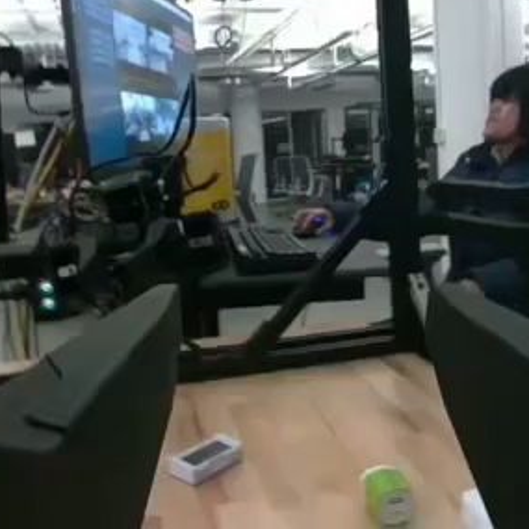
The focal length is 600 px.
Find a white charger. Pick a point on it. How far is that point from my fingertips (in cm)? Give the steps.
Where the fingertips would meet: at (308, 305), depth ~ 11.0 cm
White charger: at (199, 463), depth ~ 53.2 cm
Forward = object depth - fingertip depth = 53.2 - 11.0 = 42.2 cm
Right of the fingertips ~ -5.7 cm
Down from the fingertips ~ 21.4 cm
Distance = sqrt(forward**2 + right**2 + down**2) = sqrt(42.2**2 + (-5.7)**2 + 21.4**2) = 47.7 cm
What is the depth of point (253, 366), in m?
0.786
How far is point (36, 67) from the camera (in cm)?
120.1
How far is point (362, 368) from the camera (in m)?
0.782
